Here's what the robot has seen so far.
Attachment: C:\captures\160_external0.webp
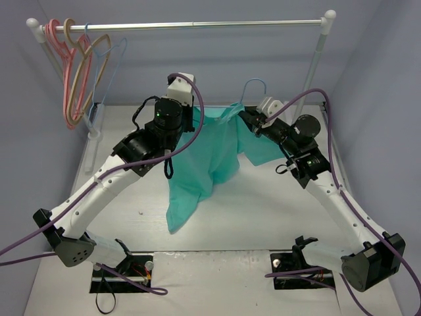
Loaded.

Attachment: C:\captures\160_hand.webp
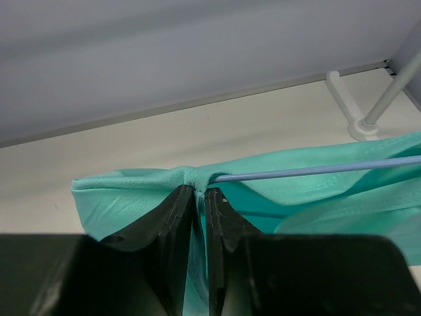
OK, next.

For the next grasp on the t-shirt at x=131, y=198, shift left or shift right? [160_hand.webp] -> left
